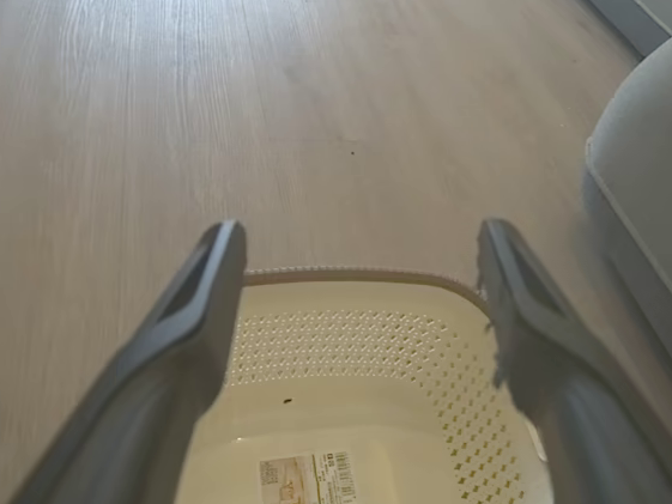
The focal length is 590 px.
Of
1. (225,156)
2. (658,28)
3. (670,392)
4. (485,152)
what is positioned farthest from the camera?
(658,28)

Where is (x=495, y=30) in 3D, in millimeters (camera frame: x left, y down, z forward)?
(-325, -455, 1130)

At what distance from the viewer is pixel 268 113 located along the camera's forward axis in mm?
836

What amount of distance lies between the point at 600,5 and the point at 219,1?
87.1cm

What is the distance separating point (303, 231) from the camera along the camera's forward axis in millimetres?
715

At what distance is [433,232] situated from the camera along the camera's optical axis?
0.75m

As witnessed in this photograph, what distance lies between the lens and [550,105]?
993 mm

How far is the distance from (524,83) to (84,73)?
2.397 ft

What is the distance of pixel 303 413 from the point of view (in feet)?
1.89

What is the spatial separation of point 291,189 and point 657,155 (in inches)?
17.17

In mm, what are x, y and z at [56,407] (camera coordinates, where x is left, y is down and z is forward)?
(242, 133, 545)

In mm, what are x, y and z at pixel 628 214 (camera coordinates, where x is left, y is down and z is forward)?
(-340, -42, 658)

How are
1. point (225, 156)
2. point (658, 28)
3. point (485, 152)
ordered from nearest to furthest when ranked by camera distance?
point (225, 156)
point (485, 152)
point (658, 28)

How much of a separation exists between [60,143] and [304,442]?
1.536ft

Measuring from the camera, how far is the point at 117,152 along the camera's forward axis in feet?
2.42

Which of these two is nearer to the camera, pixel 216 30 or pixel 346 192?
pixel 346 192

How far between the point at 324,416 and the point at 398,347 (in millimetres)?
94

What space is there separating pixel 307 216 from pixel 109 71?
0.37 m

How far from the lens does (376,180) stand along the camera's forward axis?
0.79m

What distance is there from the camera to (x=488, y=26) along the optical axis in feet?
3.71

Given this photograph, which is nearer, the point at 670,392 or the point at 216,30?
the point at 670,392

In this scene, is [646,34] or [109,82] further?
[646,34]

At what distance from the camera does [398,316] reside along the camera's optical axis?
0.54 meters
